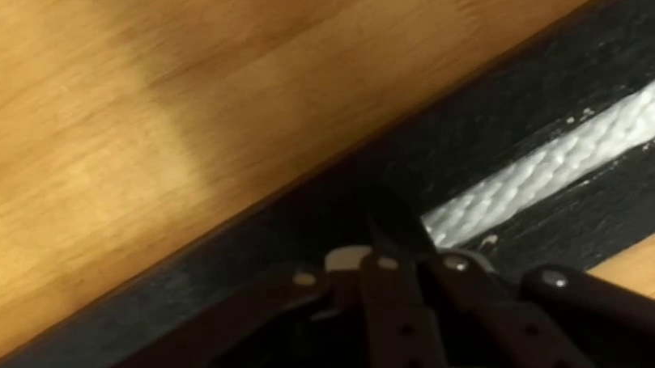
The camera depth at the spot at pixel <299, 224> is 17 cm.
Relative to the camera, the spot at pixel <541, 38> sits at a depth of 17 cm.
Of the two, the spot at pixel <566, 214> and the spot at pixel <24, 167>, the one nearest the camera is the spot at pixel <566, 214>.
The spot at pixel <584, 285> lies at roughly 12 cm from the camera.
Between the spot at pixel <408, 336> and the spot at pixel <176, 269>, the one closer to the camera is the spot at pixel <408, 336>.
